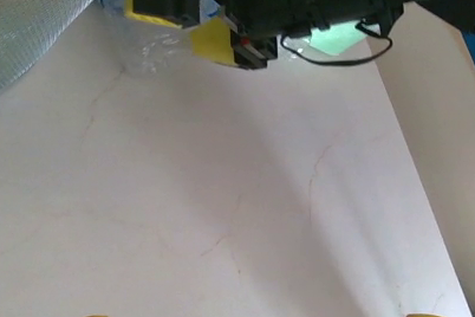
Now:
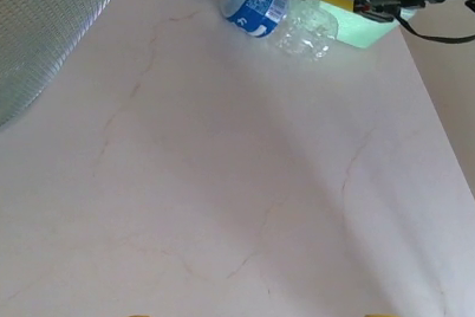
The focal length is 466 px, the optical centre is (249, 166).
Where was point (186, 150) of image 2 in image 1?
[166, 134]
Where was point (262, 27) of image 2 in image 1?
hidden
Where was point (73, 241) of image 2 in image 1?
[57, 209]
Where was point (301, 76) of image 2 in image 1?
[276, 75]
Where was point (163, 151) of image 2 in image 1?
[145, 133]
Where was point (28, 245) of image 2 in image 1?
[14, 208]
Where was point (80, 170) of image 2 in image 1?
[67, 143]
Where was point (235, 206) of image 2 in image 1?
[211, 189]
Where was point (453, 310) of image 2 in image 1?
[406, 303]
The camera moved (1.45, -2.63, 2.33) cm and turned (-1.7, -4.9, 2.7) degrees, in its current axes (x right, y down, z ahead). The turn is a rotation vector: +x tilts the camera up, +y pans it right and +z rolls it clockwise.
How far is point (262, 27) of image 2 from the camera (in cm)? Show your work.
Match in image 1: hidden, so can't triangulate
Depth by eye ≈ 49.0 cm
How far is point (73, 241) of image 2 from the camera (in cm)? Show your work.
Match in image 1: (57, 209)
Lens distortion: small
With the camera's turn undone = (57, 209) rotated by (1.7, 4.9, -2.7) degrees = (104, 202)
Shift in y = 202 − 241 = -39 px
Pixels from centre = 202 − 166 = 36 px
Depth = (focal length × move down − pixels from centre × move ahead) ÷ shift = (466 × (-2.63) − 36 × 2.33) ÷ (-39) = (-1225.58 − 83.88) ÷ (-39) = -1309.46 ÷ (-39) = 33.6 cm
